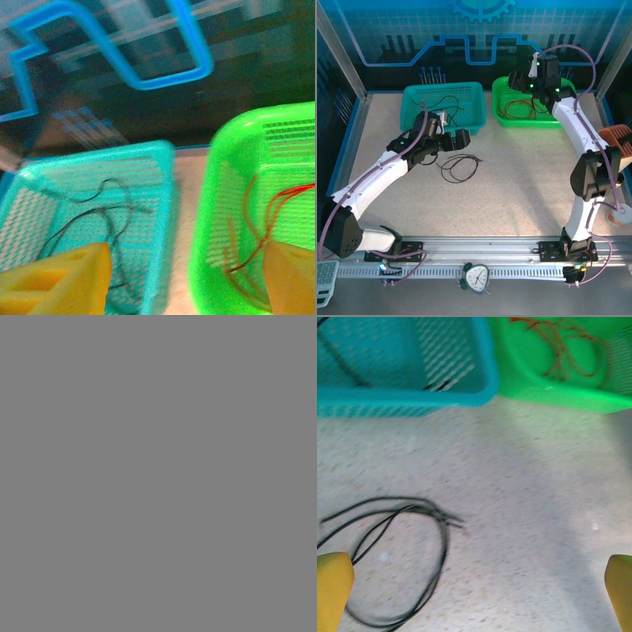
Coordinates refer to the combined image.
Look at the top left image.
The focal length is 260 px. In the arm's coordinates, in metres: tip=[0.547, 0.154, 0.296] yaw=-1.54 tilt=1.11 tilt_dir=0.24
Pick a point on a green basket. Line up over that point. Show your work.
Green basket: pixel (209, 216)
Spot straight below the gripper: (279, 311)
Gap right in the image ≈ -0.050 m
Gap up in the image ≈ 0.094 m
Image right, in the arm's axes = (cos(yaw), sin(yaw)) = (cos(-1.54), sin(-1.54)) = (0.031, -1.000)
Image up, in the arm's axes = (-sin(yaw), cos(yaw)) = (1.000, 0.031)
Move = gap right × image right + gap up × image up = -0.050 × (0.031, -1.000) + 0.094 × (1.000, 0.031) = (0.092, 0.053) m
Target = tip + move = (0.547, 0.154) + (0.092, 0.053) = (0.639, 0.207) m
Length of the move = √(0.092² + 0.053²) = 0.106 m
Lined up already (within 0.02 m)? 0.106 ≥ 0.02, so no
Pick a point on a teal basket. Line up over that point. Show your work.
Teal basket: pixel (163, 197)
Spot straight below the gripper: (279, 311)
Gap right in the image ≈ -0.103 m
Gap up in the image ≈ 0.123 m
Image right, in the arm's axes = (cos(yaw), sin(yaw)) = (cos(-1.54), sin(-1.54)) = (0.031, -1.000)
Image up, in the arm's axes = (-sin(yaw), cos(yaw)) = (1.000, 0.031)
Move = gap right × image right + gap up × image up = -0.103 × (0.031, -1.000) + 0.123 × (1.000, 0.031) = (0.120, 0.107) m
Target = tip + move = (0.547, 0.154) + (0.120, 0.107) = (0.667, 0.261) m
Length of the move = √(0.120² + 0.107²) = 0.161 m
Lined up already (within 0.02 m)? 0.161 ≥ 0.02, so no
